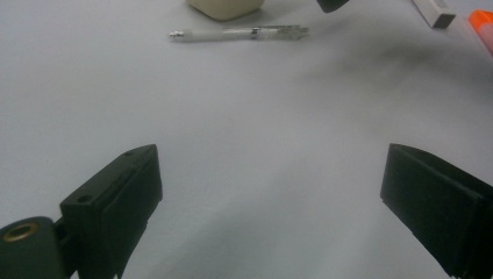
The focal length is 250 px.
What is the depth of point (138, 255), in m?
0.126
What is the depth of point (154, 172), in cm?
8.7
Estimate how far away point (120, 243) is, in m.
0.066
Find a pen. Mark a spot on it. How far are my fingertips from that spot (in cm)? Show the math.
Where the fingertips would meet: at (268, 156), depth ≈ 11.4 cm
Pen: at (238, 34), depth ≈ 26.2 cm
Ahead = object depth − fingertip depth = 26.2 − 11.4 = 14.8 cm
Right of the fingertips ≈ -1.8 cm
Down from the fingertips ≈ -11.7 cm
Straight-line distance = √(ahead² + right² + down²) = √(14.8² + (-1.8)² + (-11.7)²) = 19.0 cm
